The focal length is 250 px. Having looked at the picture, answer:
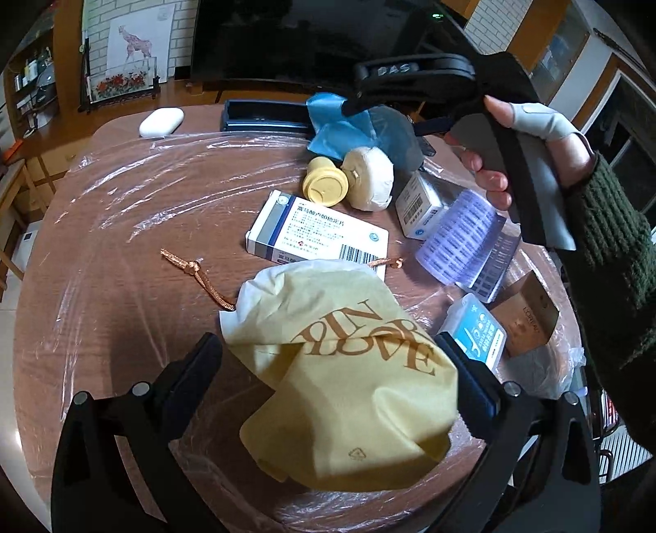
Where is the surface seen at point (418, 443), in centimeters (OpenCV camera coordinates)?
(2.9, 5.5, 6.1)

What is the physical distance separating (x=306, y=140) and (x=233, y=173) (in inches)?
3.91

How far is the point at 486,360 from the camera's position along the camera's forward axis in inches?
5.73

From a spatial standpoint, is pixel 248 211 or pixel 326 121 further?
pixel 326 121

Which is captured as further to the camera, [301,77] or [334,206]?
[301,77]

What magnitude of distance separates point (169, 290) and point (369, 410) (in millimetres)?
136

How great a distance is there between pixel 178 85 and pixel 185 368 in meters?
1.467

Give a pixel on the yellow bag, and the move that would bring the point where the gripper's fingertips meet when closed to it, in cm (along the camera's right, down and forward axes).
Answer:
(349, 386), offset (0.7, 0.1, -5.9)

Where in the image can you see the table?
(103, 246)

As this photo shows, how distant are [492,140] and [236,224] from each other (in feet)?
0.660

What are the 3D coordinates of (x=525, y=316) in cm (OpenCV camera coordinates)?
(17.4, 4.2, 16.6)

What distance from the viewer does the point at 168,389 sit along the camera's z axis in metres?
0.064

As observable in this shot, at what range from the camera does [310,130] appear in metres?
0.258

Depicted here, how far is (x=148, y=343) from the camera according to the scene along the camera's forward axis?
0.383 feet

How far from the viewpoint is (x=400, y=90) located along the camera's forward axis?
143 millimetres

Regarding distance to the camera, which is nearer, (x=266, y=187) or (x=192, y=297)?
(x=192, y=297)

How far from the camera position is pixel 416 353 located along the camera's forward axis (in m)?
0.078

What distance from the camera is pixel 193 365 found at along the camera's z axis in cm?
8.0

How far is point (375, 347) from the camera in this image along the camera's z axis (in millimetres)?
82
